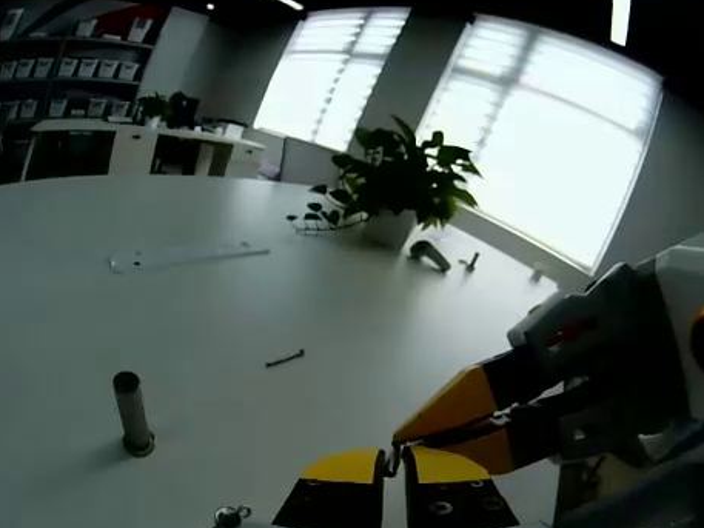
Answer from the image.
Question: Along the viewing direction, how far away is the upright pin at 131,411, in cm?
Answer: 15.7 cm

Question: Kindly provide the distance between the upright pin at 131,411 and the surface at 355,467. Measure in cm.
Answer: 16.0 cm

Question: What is the Euclidean distance between the surface at 476,194 and the loose cotter pin at 284,359, in cm?
Answer: 240.4 cm

